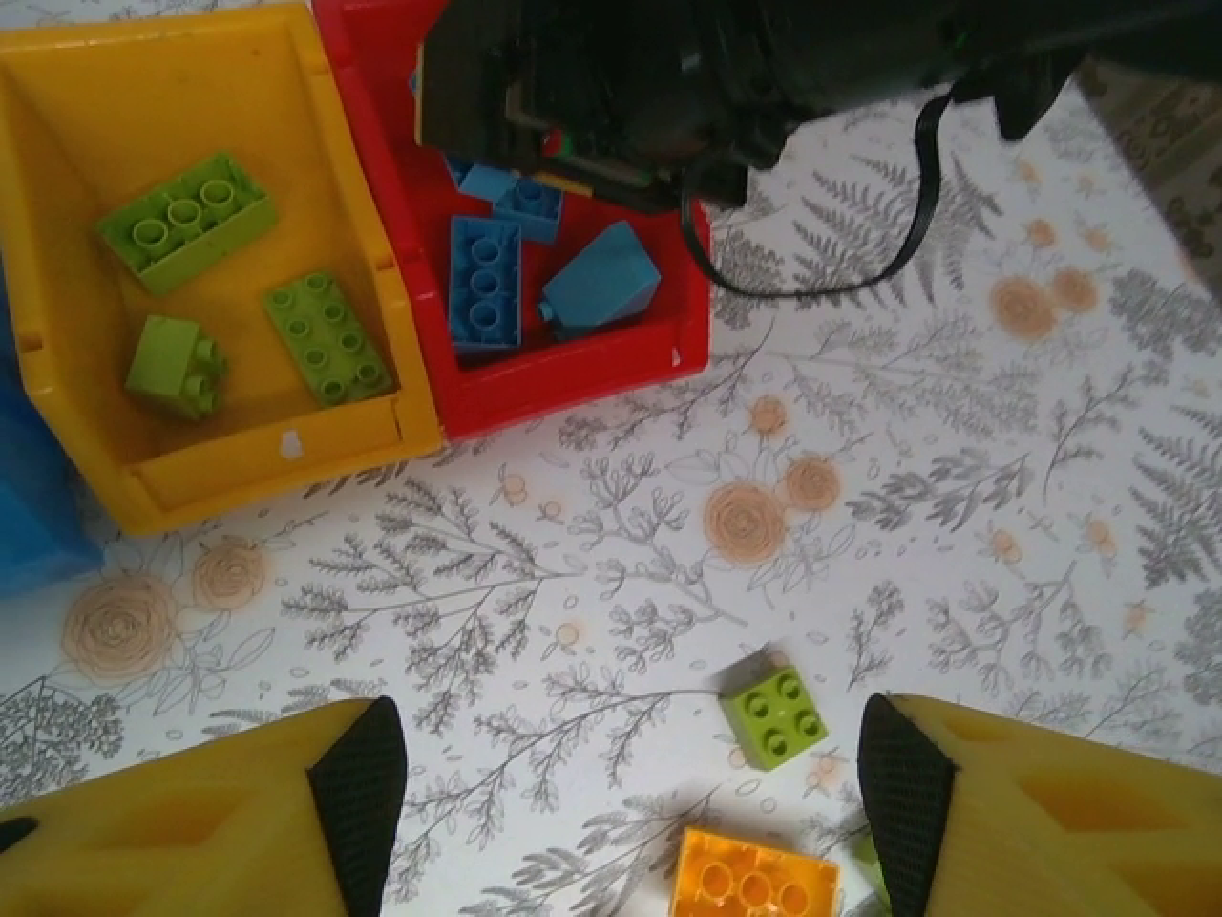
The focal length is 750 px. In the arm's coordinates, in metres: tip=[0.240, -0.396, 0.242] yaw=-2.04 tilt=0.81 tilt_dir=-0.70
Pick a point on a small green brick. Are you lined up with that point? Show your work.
Small green brick: at (774, 711)
Spot straight below the gripper: (504, 723)
Error right in the picture ≈ 0.108 m
Error up in the picture ≈ 0.003 m
Picture right, in the arm's axes = (cos(yaw), sin(yaw)) = (cos(-2.04), sin(-2.04)) = (-0.452, -0.892)
Picture up, in the arm's axes = (-sin(yaw), cos(yaw)) = (0.892, -0.452)
Move = error right × picture right + error up × picture up = 0.108 × (-0.452, -0.892) + 0.003 × (0.892, -0.452) = (-0.046, -0.098) m
Goal = tip + move = (0.240, -0.396) + (-0.046, -0.098) = (0.194, -0.494) m
Length of the move = √((-0.046)² + (-0.098)²) = 0.108 m
Lined up (within 0.02 m)? 0.108 ≥ 0.02, so no
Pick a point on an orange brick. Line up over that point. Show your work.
Orange brick: at (755, 883)
Spot straight below the gripper: (504, 723)
Error right in the picture ≈ 0.098 m
Error up in the picture ≈ -0.060 m
Picture right, in the arm's axes = (cos(yaw), sin(yaw)) = (cos(-2.04), sin(-2.04)) = (-0.452, -0.892)
Picture up, in the arm's axes = (-sin(yaw), cos(yaw)) = (0.892, -0.452)
Move = error right × picture right + error up × picture up = 0.098 × (-0.452, -0.892) + (-0.060) × (0.892, -0.452) = (-0.098, -0.060) m
Goal = tip + move = (0.240, -0.396) + (-0.098, -0.060) = (0.142, -0.456) m
Length of the move = √((-0.098)² + (-0.060)²) = 0.115 m
Lined up to begin with (within 0.02 m)? 0.115 ≥ 0.02, so no
